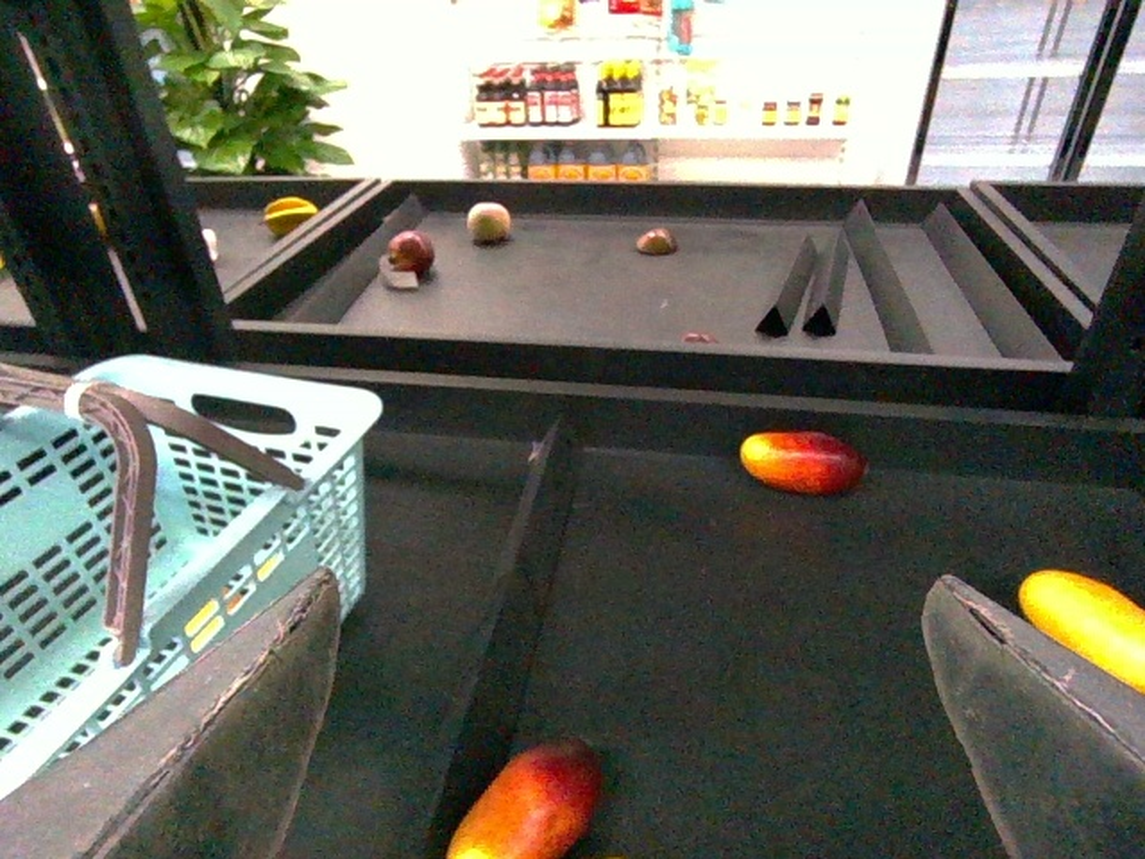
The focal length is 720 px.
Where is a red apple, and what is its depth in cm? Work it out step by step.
Pixel: (412, 249)
Endpoints: (389, 254), (433, 254)
Span in pixels = 433 − 389 = 44 px
Real span ≈ 7.9 cm
Depth = focal length × real span ÷ span in pixels = 720 × 7.9 ÷ 44 = 129.3 cm
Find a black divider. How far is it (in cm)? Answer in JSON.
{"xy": [1011, 330], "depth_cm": 99.8}
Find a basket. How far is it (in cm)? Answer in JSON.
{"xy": [237, 537], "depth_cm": 43.3}
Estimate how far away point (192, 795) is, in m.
0.067
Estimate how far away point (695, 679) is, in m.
0.572
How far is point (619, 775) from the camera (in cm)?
50.0
